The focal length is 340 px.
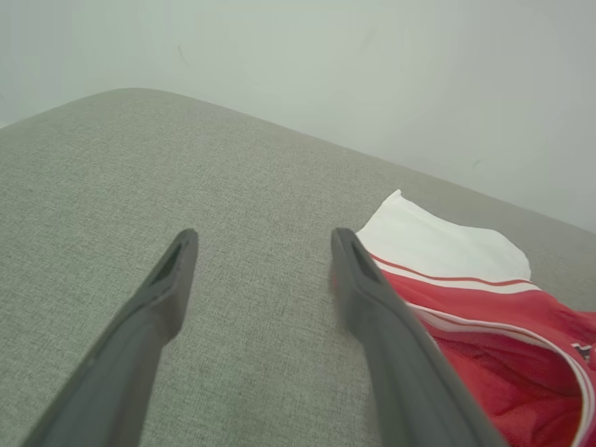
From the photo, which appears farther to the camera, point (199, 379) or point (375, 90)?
point (375, 90)

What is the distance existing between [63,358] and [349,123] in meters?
0.58

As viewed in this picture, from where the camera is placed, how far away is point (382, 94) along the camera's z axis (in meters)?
0.60

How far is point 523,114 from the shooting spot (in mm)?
594

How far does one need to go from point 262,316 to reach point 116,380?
0.494ft

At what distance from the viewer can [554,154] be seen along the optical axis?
619 mm

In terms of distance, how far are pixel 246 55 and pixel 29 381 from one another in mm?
591

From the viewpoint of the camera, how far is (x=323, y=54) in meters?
0.58

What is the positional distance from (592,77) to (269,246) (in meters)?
0.62

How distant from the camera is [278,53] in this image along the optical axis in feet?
1.93

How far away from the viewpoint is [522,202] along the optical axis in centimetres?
66.7

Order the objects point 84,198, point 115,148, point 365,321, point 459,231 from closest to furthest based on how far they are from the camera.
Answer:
point 365,321
point 84,198
point 115,148
point 459,231

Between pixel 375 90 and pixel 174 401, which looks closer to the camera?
pixel 174 401

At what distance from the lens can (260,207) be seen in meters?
0.28

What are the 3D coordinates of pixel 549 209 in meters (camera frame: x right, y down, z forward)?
(0.474, -0.026, 0.667)

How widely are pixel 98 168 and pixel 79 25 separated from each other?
0.53 m

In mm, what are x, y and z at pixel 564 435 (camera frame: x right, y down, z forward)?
(144, 115, 185)

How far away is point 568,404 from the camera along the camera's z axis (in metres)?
0.20

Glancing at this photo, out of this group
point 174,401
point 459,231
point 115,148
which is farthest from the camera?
point 459,231

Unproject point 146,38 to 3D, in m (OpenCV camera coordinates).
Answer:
(-0.283, -0.350, 0.595)

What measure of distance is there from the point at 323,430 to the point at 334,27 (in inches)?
23.03

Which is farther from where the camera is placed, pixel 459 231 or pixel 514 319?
pixel 459 231

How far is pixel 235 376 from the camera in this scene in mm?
175
